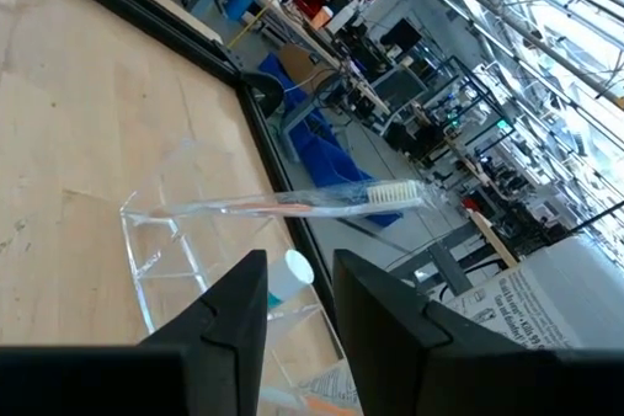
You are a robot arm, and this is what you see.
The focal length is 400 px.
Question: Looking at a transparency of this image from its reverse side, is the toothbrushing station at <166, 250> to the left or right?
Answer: Right.

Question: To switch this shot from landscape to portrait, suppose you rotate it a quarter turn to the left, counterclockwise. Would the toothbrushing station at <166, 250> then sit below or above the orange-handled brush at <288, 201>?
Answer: Below.

